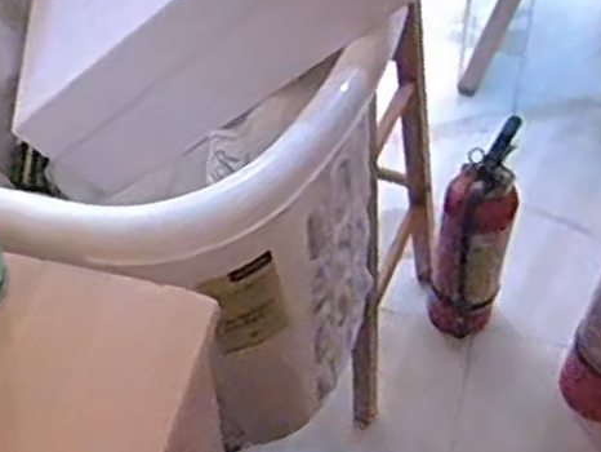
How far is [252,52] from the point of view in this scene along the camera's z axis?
0.643 meters

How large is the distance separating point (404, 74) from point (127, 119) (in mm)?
620

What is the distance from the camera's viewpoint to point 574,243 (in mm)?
1688

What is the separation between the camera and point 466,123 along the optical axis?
1.966m

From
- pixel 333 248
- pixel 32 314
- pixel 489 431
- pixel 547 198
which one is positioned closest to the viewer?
pixel 32 314

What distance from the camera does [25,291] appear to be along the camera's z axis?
0.453 meters

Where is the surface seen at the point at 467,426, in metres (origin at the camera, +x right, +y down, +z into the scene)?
(0.255, 0.307, 1.410)

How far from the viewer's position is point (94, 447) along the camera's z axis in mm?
407

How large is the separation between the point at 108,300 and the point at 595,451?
115.6 centimetres

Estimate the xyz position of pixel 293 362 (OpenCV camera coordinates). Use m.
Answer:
(-0.006, 0.123, 0.835)

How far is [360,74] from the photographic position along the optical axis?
628mm

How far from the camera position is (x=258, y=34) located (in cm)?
63.6

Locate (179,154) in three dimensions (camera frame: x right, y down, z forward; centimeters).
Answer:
(-8.9, -5.2, 68.3)

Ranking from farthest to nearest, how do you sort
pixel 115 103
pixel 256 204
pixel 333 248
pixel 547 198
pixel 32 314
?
1. pixel 547 198
2. pixel 333 248
3. pixel 115 103
4. pixel 256 204
5. pixel 32 314

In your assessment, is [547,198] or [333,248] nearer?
[333,248]

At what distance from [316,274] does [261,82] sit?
168 mm

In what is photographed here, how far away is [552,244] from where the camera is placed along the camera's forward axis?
65.43 inches

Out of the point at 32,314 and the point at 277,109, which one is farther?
the point at 277,109

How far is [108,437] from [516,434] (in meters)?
1.116

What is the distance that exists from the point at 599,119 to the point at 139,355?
1626mm

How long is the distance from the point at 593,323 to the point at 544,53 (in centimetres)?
77.6

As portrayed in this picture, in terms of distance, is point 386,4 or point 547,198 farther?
point 547,198

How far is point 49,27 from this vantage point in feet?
2.291
